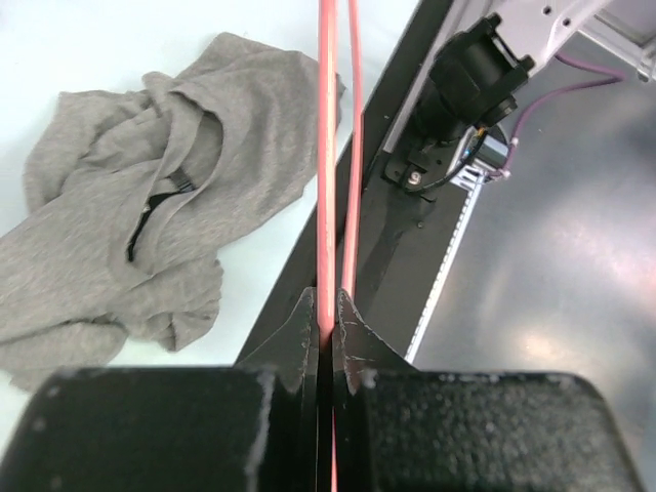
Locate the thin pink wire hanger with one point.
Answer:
(327, 206)

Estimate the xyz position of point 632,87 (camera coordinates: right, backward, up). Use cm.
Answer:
(43.7, -57.5, 23.4)

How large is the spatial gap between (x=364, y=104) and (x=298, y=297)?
0.246 meters

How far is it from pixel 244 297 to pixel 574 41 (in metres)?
0.579

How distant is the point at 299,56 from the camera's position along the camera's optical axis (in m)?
0.437

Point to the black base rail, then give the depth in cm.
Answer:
(388, 206), 46.1 cm

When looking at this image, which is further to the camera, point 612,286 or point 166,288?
point 612,286

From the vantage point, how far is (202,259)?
349 millimetres

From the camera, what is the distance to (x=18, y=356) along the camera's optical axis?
33.0 centimetres

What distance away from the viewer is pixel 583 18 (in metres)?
0.324

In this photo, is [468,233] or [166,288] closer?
[166,288]

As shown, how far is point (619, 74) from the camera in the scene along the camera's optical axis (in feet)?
1.882

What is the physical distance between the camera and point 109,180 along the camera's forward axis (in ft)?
1.097

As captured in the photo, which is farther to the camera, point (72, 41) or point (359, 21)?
point (359, 21)

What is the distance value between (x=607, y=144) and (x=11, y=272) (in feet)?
2.284

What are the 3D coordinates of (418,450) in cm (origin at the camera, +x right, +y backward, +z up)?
(0.7, -3.1, -1.6)

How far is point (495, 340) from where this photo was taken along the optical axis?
46.0 cm

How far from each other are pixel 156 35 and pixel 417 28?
32.3cm

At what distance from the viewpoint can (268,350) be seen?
0.089m
